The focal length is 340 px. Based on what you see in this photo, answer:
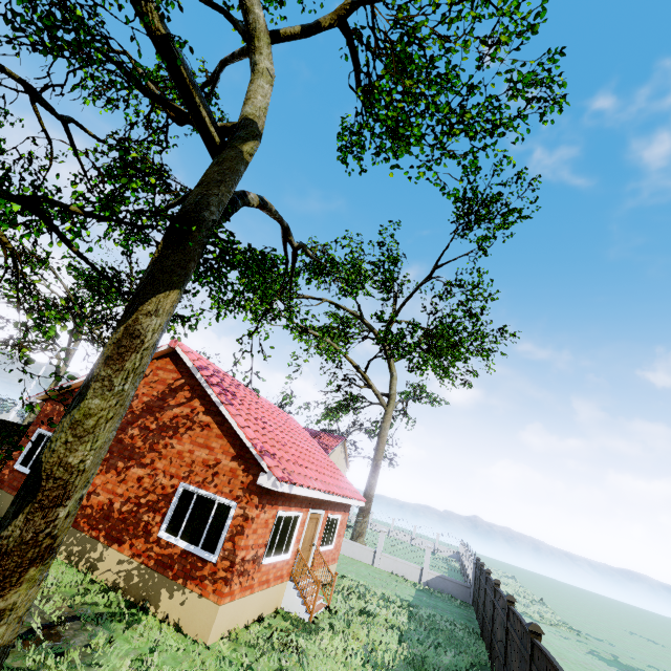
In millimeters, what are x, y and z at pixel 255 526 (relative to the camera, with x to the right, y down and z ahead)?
(-2142, 5111, 8961)

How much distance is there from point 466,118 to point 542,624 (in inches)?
1168

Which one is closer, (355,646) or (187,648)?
(187,648)

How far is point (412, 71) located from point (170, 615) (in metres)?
16.3

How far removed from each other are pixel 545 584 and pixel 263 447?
2497 inches

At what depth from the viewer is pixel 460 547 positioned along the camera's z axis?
4228 cm

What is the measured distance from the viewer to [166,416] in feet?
35.9

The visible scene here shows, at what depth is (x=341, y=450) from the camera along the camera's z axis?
42.3m

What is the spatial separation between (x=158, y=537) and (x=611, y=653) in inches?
1039

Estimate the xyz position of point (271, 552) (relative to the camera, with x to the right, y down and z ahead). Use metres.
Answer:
(-1.92, 6.45, 9.99)

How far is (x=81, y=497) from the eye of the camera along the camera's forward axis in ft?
16.3

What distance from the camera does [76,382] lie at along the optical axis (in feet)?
40.9

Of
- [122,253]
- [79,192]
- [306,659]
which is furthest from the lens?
[122,253]

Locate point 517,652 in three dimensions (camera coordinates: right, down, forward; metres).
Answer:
(4.47, 7.80, 8.25)

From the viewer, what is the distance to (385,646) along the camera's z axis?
10289 millimetres

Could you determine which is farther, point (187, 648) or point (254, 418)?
point (254, 418)

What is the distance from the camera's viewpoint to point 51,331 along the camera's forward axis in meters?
6.18

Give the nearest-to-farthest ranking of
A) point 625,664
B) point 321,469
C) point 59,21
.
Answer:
point 59,21, point 321,469, point 625,664

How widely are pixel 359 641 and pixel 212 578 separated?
16.8 ft

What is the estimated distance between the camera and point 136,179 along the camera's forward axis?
10.1 m

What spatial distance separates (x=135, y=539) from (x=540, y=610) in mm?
31751

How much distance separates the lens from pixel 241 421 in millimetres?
9867

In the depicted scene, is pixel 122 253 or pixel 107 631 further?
pixel 122 253
